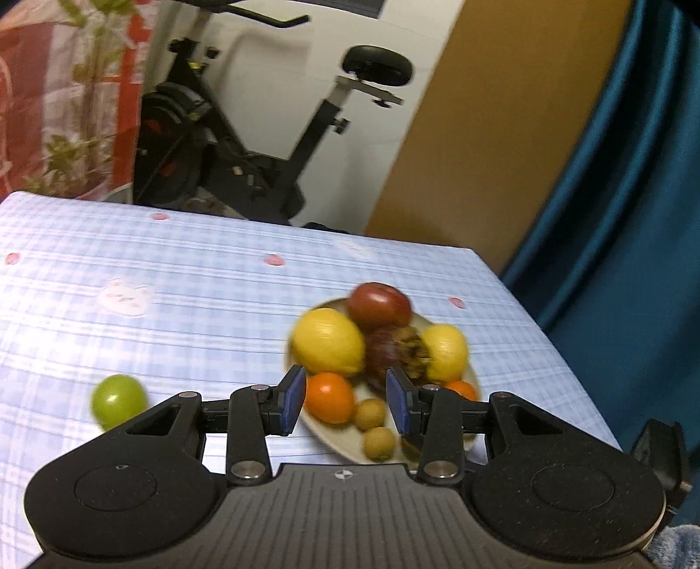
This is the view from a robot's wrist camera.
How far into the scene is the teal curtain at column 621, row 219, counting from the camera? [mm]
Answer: 445
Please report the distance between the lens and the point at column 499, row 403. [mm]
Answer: 85
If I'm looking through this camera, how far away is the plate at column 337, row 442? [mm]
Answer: 222
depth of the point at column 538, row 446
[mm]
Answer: 61
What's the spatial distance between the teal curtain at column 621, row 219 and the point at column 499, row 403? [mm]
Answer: 604
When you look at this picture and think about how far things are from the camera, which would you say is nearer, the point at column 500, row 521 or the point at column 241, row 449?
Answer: point at column 500, row 521
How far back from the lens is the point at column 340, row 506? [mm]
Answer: 49
